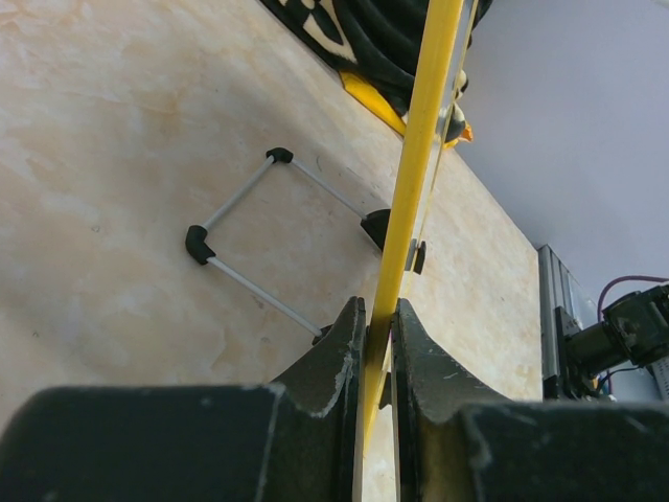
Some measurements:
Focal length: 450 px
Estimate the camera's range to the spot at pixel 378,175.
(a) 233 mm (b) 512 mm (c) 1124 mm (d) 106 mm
(b)
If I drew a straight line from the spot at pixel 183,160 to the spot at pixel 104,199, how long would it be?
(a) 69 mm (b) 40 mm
(a)
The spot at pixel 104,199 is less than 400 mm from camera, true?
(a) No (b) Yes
(b)
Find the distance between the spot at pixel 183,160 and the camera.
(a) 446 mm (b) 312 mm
(b)
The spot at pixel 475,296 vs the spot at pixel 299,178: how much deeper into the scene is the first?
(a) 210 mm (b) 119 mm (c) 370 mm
(b)
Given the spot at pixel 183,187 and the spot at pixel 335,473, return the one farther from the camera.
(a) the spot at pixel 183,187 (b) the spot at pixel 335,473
(a)
